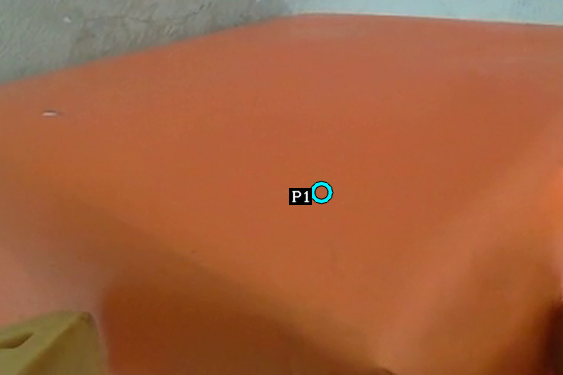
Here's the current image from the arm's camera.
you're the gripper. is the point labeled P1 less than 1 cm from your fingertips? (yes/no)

no

